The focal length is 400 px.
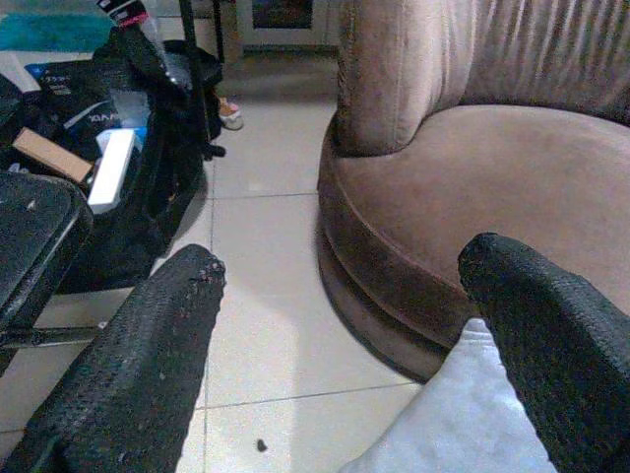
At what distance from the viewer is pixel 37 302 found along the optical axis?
0.46m

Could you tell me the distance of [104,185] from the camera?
2.904ft

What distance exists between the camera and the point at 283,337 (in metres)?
0.87

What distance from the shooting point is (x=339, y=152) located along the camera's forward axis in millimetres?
716

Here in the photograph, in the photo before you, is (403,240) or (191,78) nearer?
(403,240)

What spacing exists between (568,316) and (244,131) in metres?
1.38

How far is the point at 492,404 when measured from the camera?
0.54 meters

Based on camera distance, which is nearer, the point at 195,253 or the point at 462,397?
the point at 195,253

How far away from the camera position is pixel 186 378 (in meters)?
0.08

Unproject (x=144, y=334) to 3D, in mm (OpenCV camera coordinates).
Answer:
(-29, 16, 66)

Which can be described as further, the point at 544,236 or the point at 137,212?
the point at 137,212

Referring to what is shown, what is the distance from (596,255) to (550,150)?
0.757 feet

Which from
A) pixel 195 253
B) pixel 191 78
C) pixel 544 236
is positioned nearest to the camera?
pixel 195 253

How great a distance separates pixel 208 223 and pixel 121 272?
0.26m

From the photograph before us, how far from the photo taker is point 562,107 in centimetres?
84.7

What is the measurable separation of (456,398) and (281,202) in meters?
0.73

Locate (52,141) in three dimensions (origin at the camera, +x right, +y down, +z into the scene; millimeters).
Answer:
(-722, -260, 1071)

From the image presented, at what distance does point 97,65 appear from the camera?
97.9 centimetres

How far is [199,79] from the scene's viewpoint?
1041mm

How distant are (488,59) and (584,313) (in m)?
0.84

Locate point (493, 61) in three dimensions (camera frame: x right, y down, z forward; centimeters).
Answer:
(33.6, -34.3, 77.8)

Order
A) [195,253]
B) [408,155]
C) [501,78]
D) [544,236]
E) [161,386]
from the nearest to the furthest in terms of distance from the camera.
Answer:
1. [161,386]
2. [195,253]
3. [544,236]
4. [408,155]
5. [501,78]

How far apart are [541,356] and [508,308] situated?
0.01 meters
